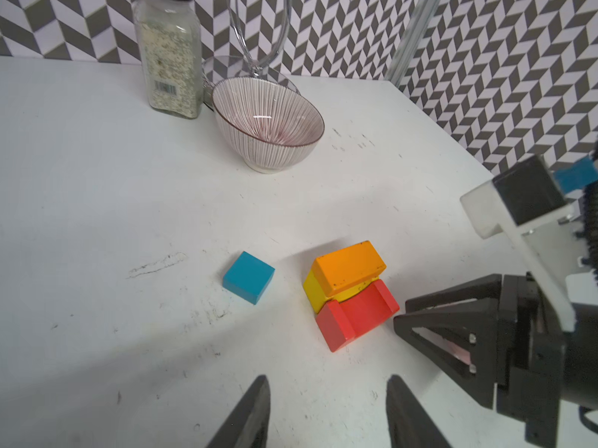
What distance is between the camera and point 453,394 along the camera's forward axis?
0.635 ft

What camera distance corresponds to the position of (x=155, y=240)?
21.5 centimetres

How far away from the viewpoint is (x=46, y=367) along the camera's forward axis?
0.151 meters

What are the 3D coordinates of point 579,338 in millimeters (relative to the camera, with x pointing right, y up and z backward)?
(157, -59, -119)

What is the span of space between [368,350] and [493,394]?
0.291 feet

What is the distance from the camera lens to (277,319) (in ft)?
0.651

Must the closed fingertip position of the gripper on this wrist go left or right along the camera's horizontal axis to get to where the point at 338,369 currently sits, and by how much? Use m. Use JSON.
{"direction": "right", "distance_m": 0.022}

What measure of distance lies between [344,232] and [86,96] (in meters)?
0.305

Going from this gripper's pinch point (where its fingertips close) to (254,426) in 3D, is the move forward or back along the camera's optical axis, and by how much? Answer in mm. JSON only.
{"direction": "back", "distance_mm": 21}

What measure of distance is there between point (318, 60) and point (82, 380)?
0.585 metres

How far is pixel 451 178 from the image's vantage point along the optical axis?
0.434 metres

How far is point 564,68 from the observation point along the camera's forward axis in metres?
0.421

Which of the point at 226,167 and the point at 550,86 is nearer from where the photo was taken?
the point at 226,167

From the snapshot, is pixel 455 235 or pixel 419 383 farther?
pixel 455 235

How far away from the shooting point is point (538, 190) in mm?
124

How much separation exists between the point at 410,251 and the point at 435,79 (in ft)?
1.720

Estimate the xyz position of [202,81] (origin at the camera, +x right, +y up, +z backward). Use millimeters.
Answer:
(-111, 156, -326)

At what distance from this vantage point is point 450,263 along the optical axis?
0.971 feet

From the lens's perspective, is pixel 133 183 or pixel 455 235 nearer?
pixel 133 183

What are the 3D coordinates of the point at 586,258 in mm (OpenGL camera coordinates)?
(162, -17, -124)

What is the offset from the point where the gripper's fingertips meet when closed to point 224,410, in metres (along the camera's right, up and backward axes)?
(-0.056, -0.051, -0.065)

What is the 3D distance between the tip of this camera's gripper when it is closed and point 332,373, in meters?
0.106

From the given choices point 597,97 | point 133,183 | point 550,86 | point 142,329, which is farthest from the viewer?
point 550,86

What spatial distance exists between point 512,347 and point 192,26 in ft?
1.186

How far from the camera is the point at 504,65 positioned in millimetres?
494

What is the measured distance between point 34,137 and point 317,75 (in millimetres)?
479

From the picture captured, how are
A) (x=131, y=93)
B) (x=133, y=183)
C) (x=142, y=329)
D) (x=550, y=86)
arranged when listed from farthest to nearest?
(x=550, y=86)
(x=131, y=93)
(x=133, y=183)
(x=142, y=329)
